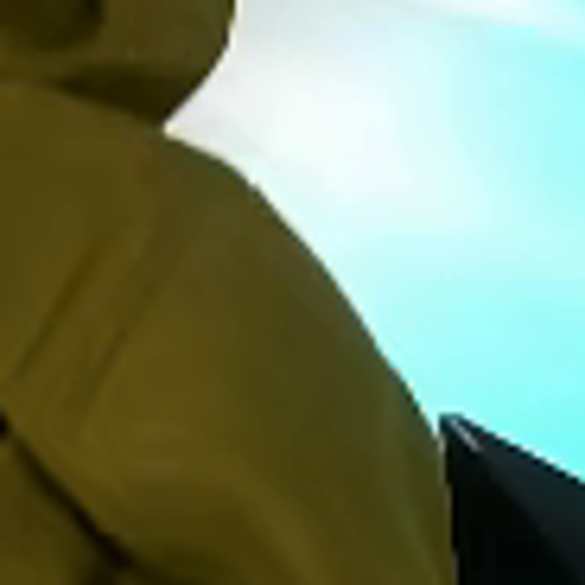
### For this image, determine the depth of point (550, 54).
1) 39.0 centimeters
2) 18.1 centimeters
1)

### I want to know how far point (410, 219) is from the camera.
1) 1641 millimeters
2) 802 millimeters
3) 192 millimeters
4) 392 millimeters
4)

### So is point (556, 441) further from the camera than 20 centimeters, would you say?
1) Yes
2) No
1)

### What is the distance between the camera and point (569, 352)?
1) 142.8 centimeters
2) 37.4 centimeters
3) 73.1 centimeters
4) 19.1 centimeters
2)

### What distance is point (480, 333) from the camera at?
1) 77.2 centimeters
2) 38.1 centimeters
2)

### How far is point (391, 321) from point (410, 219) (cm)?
2.8 centimeters

